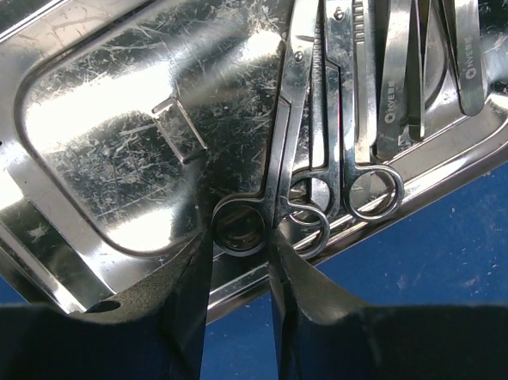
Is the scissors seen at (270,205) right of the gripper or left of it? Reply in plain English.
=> For the scissors seen at (270,205), it's right.
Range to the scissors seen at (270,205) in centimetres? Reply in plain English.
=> 14.7 centimetres, roughly.
